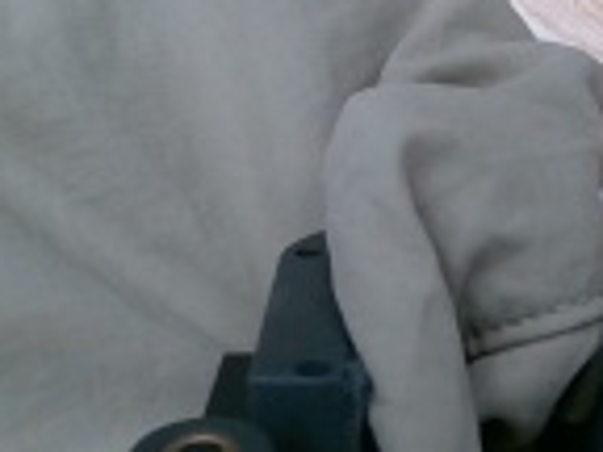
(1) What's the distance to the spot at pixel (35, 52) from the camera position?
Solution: 12.9 cm
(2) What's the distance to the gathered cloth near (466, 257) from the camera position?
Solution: 8.3 cm
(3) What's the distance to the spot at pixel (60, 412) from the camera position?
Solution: 10.0 cm
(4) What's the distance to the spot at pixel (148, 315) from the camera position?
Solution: 10.5 cm
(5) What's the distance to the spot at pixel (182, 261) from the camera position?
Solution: 10.8 cm
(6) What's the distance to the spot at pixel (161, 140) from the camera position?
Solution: 11.9 cm
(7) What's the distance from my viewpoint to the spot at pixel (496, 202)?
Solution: 8.5 cm
